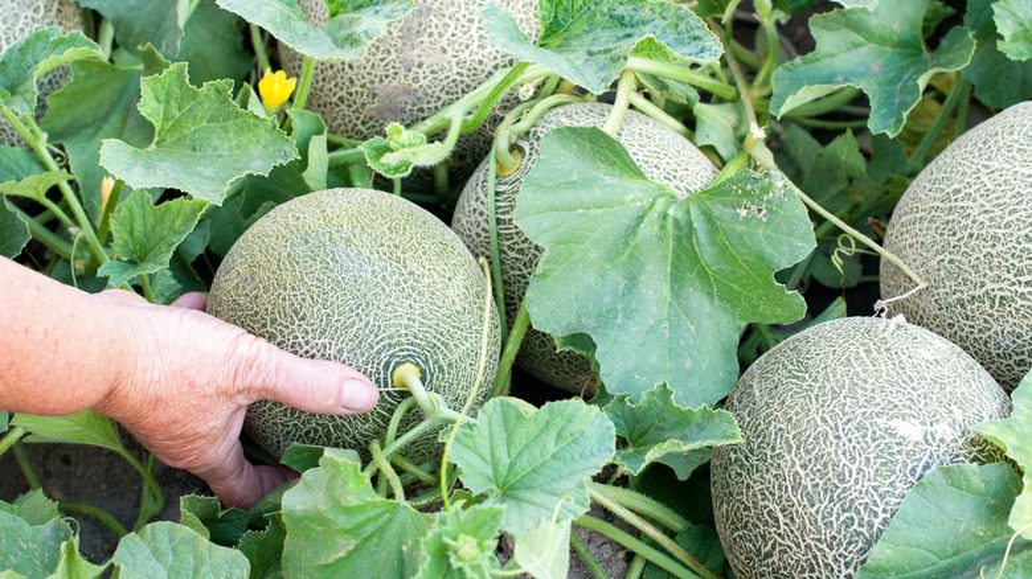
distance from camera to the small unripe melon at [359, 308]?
I'd say 55.9 cm.
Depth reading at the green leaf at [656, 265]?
58.1 cm or so.
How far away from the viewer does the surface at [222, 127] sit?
It's 58.6 cm away.
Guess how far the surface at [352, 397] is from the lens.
Roughly 52.9 cm from the viewpoint.
